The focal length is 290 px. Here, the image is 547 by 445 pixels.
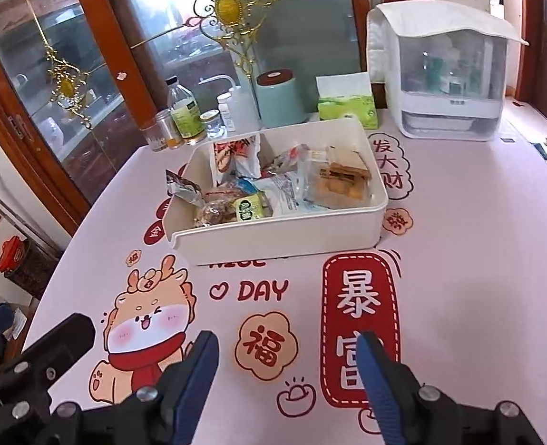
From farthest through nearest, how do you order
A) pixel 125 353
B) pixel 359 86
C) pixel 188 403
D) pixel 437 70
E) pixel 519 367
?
pixel 359 86 → pixel 437 70 → pixel 125 353 → pixel 519 367 → pixel 188 403

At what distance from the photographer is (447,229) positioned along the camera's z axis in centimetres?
38.1

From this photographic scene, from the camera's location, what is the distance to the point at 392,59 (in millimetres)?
459

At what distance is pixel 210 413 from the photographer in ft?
0.919

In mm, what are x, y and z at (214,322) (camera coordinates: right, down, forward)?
(-80, 132, 366)

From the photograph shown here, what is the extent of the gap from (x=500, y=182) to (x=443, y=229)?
192mm

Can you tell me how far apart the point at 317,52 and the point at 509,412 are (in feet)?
2.512

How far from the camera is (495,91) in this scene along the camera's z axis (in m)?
0.416

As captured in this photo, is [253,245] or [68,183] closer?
[253,245]

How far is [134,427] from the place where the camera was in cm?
5.7

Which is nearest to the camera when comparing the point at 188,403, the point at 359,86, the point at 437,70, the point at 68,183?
the point at 188,403

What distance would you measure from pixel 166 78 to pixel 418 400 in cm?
87.7

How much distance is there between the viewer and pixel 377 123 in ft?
1.967

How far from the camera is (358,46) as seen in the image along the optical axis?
606 mm

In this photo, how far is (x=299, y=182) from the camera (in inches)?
17.17

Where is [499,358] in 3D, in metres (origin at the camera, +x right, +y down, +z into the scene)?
(0.264, 0.149, 0.235)

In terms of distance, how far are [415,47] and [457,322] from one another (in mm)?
469

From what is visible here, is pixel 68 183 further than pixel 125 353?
Yes

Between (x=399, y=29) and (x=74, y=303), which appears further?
(x=74, y=303)

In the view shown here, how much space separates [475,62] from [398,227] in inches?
15.10

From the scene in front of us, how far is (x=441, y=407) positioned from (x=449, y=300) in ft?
0.998

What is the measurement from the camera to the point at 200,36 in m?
0.628

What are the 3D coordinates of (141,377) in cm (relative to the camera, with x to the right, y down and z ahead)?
(-18.6, 20.6, 32.9)
